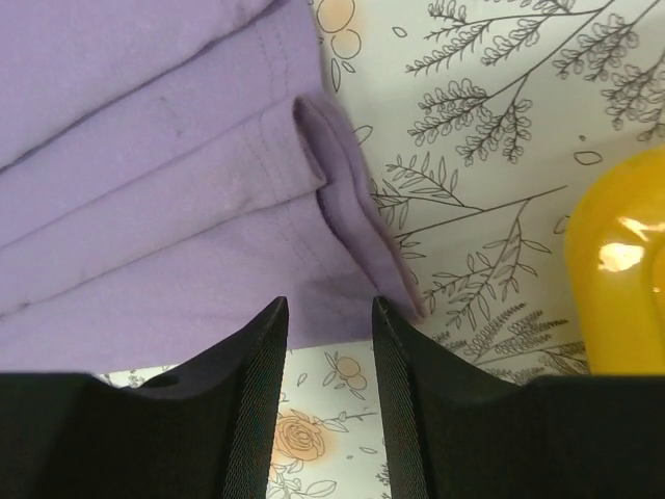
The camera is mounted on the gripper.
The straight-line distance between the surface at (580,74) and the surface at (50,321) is 27 cm.
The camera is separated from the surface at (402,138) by 13 cm.
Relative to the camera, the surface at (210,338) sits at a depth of 19 cm.
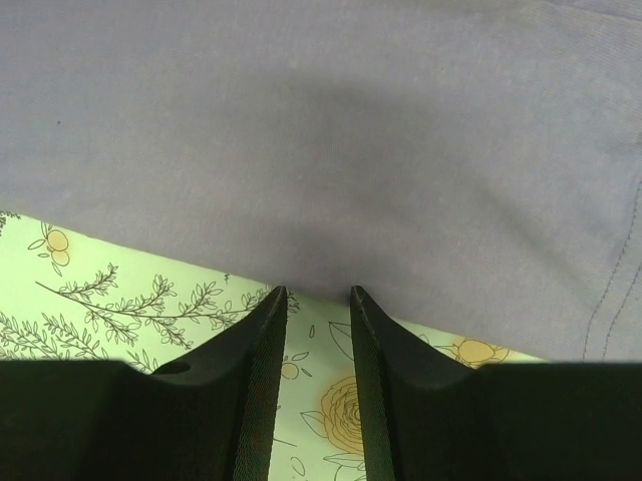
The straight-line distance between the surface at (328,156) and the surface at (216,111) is 4 cm.
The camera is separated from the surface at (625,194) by 13 cm.
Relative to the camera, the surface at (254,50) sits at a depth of 14 cm.
